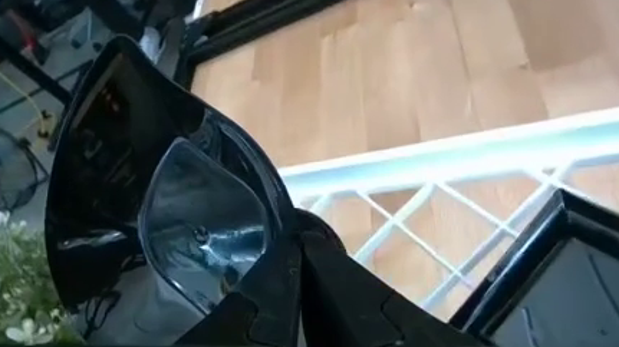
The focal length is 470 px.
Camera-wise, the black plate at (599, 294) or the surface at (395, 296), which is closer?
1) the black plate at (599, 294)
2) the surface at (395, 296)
2)
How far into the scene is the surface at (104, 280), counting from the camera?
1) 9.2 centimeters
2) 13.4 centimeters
2)
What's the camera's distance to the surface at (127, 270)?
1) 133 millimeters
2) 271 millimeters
1)
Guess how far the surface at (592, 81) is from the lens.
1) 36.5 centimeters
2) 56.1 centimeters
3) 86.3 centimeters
1)
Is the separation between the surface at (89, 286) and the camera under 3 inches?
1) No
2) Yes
1)
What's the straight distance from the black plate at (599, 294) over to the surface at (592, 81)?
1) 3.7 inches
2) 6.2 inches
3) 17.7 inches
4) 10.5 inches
4)
